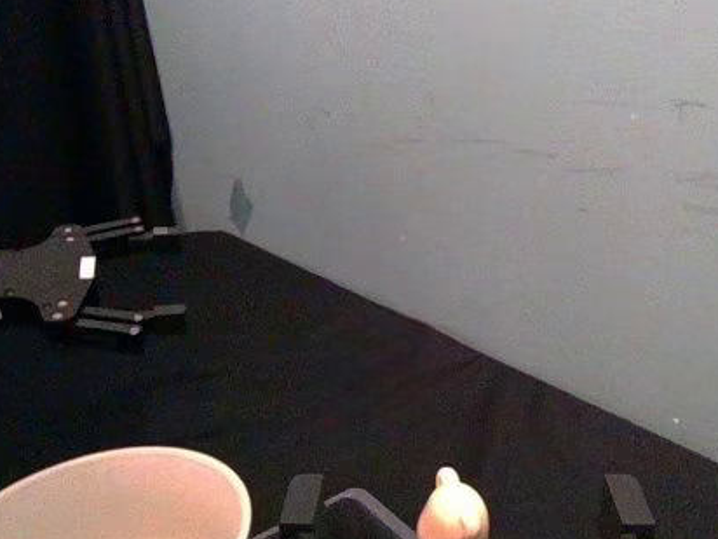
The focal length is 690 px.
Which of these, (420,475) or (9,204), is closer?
(420,475)

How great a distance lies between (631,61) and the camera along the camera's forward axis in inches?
15.90

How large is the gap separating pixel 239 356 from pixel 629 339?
328 millimetres

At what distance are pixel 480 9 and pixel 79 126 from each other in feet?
2.322

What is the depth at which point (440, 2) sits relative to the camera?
1.720 ft

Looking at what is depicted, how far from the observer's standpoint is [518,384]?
1.697 ft

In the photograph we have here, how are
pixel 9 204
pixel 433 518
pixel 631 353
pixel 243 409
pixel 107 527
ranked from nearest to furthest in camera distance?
pixel 433 518
pixel 107 527
pixel 631 353
pixel 243 409
pixel 9 204

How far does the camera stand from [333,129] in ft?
2.263

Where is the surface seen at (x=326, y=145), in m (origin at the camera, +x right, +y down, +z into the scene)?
(-0.031, -0.126, 0.707)

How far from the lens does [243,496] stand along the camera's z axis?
0.311 m

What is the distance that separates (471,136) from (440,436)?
9.12 inches

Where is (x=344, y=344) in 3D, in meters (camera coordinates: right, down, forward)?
(-0.012, 0.066, 0.608)

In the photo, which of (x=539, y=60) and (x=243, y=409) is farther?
(x=243, y=409)

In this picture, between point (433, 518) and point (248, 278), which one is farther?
point (248, 278)

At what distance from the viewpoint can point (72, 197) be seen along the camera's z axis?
1032mm

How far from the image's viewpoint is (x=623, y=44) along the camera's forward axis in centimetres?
40.6

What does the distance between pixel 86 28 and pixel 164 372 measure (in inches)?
23.36

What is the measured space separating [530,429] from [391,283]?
0.818 ft

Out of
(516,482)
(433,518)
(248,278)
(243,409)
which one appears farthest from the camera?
(248,278)

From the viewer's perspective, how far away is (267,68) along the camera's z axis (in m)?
0.765

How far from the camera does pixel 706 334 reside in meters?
0.406

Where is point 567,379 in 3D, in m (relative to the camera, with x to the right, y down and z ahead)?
(0.159, 0.084, 0.510)

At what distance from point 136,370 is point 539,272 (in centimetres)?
34.6
